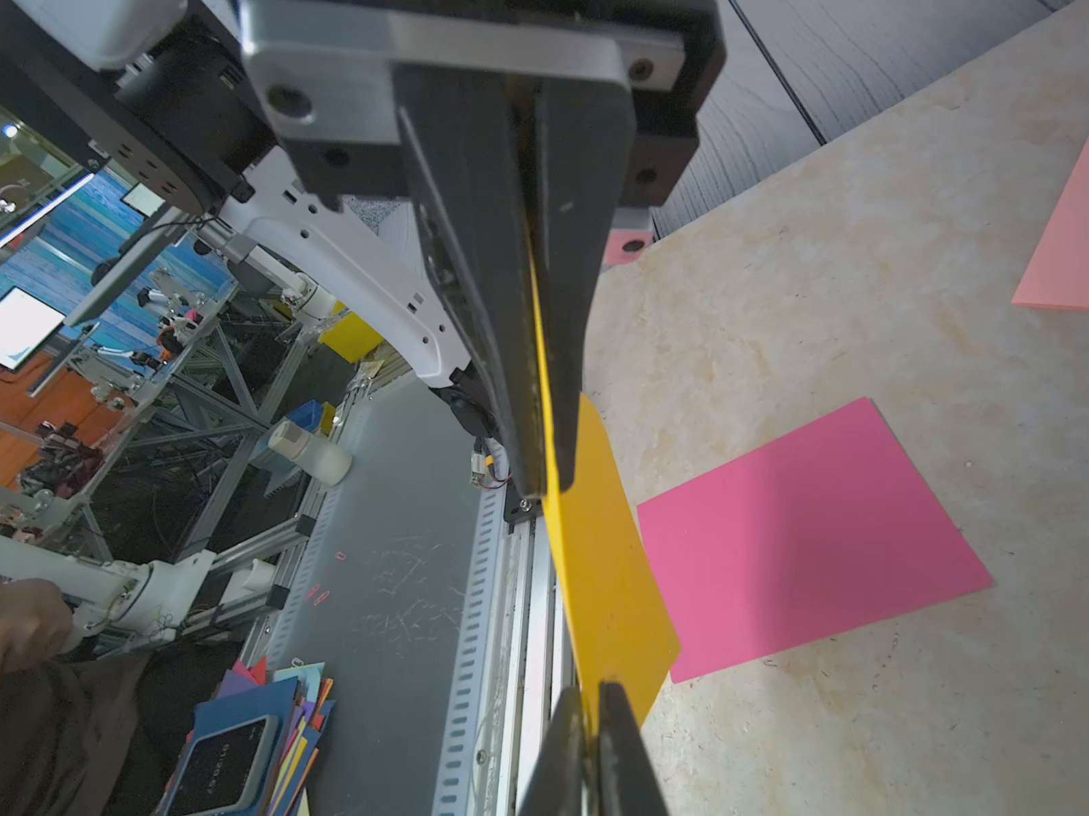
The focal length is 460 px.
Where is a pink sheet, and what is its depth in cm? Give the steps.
Pixel: (808, 542)
Endpoints: (772, 442), (833, 634)
Apparent span = sqrt((833 - 772)^2 + (634 - 442)^2) = 201 px
True span: about 14.0 cm
Distance from the camera = focal length * true span / apparent span = 460 * 14.0 / 201 = 32.0 cm
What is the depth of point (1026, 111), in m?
0.408
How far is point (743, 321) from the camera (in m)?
0.464
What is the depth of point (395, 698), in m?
0.466
